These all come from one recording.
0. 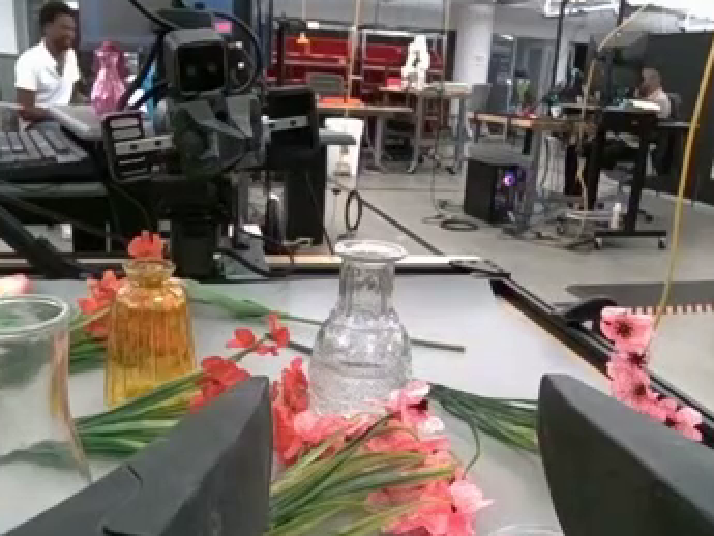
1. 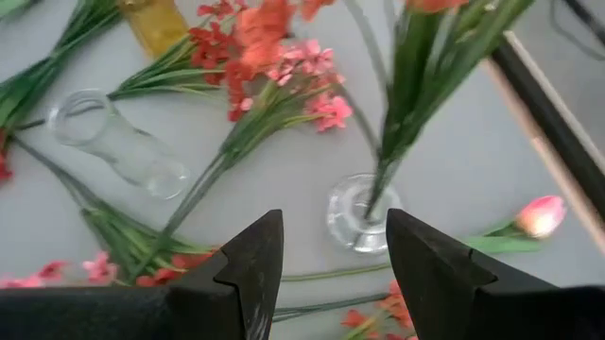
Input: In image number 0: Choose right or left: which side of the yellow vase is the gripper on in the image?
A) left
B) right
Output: B
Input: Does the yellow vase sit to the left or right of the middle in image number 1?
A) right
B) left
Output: B
